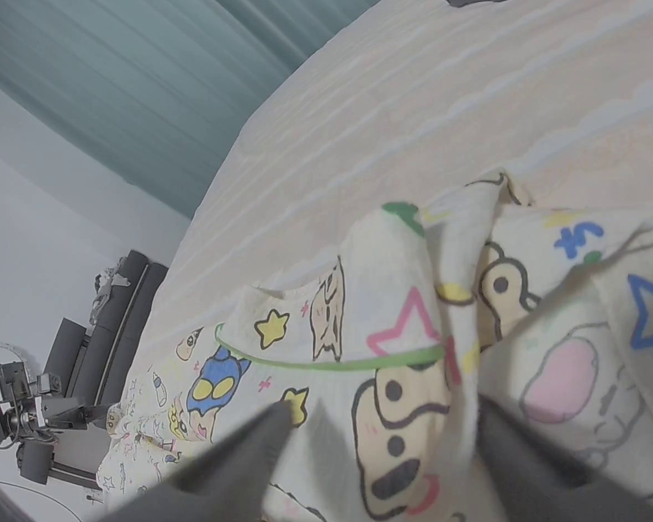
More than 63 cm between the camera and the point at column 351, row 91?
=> No.
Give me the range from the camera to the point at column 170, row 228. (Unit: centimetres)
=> Close to 217 cm.
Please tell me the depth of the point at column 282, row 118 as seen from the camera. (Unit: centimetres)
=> 57 cm, roughly.
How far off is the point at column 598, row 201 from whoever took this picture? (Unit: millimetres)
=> The depth is 73 mm.
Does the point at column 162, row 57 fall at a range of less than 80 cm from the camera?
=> No.
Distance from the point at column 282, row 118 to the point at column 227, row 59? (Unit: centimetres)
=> Just about 117 cm.
